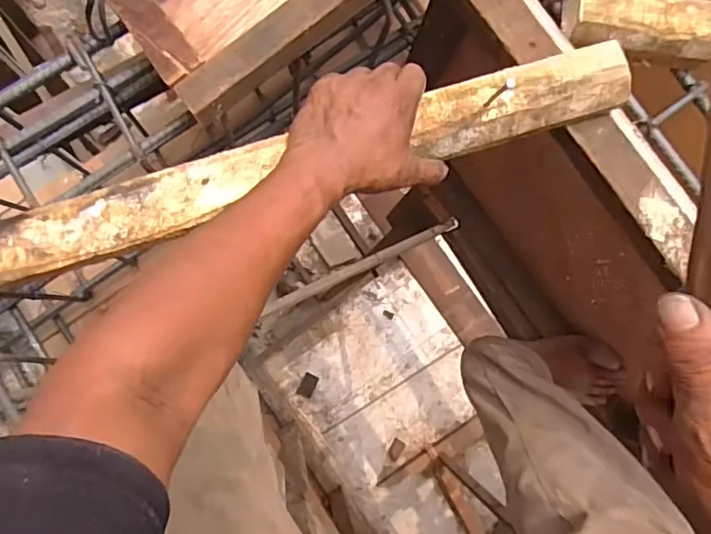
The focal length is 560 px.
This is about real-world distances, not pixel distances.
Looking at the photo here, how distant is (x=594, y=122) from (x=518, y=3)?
13.0cm

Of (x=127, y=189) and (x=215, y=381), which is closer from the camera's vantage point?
(x=215, y=381)

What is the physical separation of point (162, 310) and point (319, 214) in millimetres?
149

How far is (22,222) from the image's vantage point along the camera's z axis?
46.1 cm

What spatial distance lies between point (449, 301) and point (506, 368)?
1250 mm

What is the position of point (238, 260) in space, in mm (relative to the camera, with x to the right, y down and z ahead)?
(-71, -4, 331)

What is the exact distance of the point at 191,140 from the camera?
857 mm

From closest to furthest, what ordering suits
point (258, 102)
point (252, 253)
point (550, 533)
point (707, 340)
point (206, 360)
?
1. point (707, 340)
2. point (206, 360)
3. point (252, 253)
4. point (550, 533)
5. point (258, 102)

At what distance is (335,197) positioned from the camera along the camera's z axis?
0.415 m

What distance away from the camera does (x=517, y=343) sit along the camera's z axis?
890 mm

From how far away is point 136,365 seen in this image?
10.37 inches

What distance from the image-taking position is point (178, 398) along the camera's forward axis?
0.932ft

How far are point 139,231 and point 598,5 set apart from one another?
468 mm

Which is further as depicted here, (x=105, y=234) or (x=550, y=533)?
(x=550, y=533)

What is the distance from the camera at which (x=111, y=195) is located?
0.465 meters

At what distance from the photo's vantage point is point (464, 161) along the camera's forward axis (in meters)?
0.859

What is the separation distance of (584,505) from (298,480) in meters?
1.507

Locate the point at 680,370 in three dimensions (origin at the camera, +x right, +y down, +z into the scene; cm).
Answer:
(14.1, 4.5, 26.3)

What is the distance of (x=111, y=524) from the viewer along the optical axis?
198 millimetres

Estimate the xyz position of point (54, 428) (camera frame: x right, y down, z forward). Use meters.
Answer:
(-0.122, 0.065, 0.221)

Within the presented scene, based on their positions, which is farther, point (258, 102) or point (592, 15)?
point (258, 102)

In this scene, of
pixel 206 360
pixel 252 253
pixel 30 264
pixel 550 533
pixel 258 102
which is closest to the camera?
pixel 206 360

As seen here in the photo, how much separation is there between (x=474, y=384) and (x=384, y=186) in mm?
497
